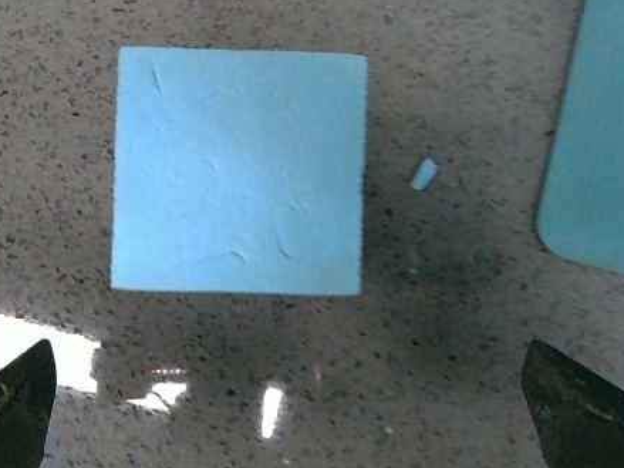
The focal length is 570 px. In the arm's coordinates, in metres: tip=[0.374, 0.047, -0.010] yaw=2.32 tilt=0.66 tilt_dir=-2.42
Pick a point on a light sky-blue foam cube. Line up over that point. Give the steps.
Light sky-blue foam cube: pixel (239, 144)
Going straight down, the gripper lands at: (248, 331)
Error right in the picture ≈ -0.006 m
Error up in the picture ≈ 0.046 m
Picture right, in the arm's axes = (cos(yaw), sin(yaw)) = (cos(2.32), sin(2.32)) = (-0.681, 0.732)
Picture up, in the arm's axes = (-sin(yaw), cos(yaw)) = (-0.732, -0.681)
Move = error right × picture right + error up × picture up = -0.006 × (-0.681, 0.732) + 0.046 × (-0.732, -0.681) = (-0.030, -0.036) m
Goal = tip + move = (0.374, 0.047) + (-0.030, -0.036) = (0.344, 0.011) m
Distance to move = √((-0.030)² + (-0.036)²) = 0.047 m
Lined up already (within 0.02 m)? 0.047 ≥ 0.02, so no
